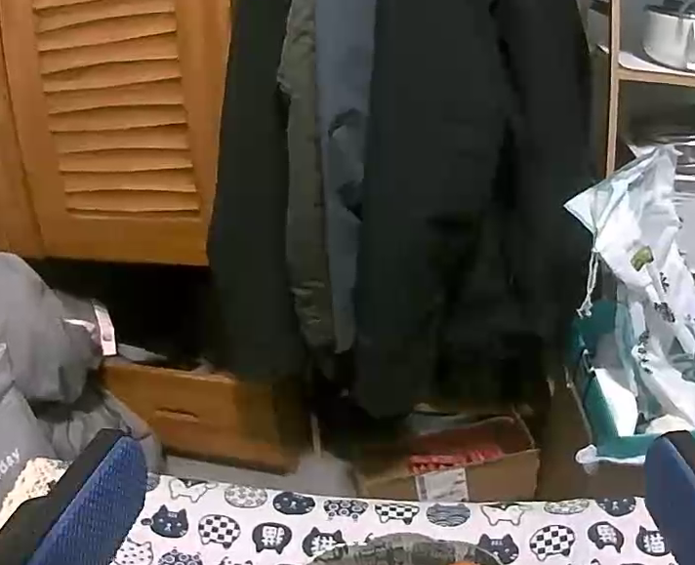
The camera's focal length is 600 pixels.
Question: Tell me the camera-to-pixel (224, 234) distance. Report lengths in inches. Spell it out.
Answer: Twenty-nine inches

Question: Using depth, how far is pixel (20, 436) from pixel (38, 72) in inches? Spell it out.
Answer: Twenty inches

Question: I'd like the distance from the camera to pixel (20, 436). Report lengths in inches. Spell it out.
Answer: Twenty-three inches

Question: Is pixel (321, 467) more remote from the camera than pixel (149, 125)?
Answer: Yep

